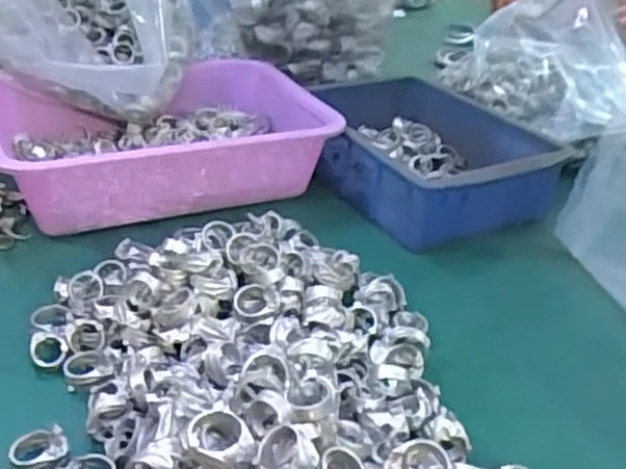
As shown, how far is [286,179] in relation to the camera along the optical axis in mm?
641

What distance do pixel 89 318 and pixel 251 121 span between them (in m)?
0.300

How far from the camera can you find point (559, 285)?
1.915 ft

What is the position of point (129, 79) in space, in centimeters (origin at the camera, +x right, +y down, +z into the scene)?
(-16.1, -13.6, 60.8)

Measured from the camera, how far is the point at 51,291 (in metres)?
0.484

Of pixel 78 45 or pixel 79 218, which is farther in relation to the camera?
pixel 78 45

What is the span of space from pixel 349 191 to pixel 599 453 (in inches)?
12.66

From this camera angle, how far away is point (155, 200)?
0.602 meters

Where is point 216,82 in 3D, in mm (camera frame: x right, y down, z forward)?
(-103, -163, 745)

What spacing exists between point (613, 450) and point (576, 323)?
0.426 ft

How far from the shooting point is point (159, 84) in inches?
24.97

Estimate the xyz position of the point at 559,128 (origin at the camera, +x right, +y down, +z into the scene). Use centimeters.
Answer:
(24.4, -10.5, 69.4)

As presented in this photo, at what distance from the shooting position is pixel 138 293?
0.451 m

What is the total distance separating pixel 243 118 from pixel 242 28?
145 mm

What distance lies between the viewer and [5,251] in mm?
541

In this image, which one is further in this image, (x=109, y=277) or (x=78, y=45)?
(x=78, y=45)

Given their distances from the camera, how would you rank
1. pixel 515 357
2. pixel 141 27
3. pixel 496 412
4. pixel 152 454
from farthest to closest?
pixel 141 27, pixel 515 357, pixel 496 412, pixel 152 454

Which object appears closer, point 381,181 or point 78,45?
point 381,181

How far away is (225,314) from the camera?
45.2cm

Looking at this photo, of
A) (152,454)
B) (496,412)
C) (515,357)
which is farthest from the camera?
(515,357)

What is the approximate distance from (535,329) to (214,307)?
0.801ft

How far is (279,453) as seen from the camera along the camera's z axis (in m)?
0.328

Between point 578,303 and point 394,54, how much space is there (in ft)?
2.529
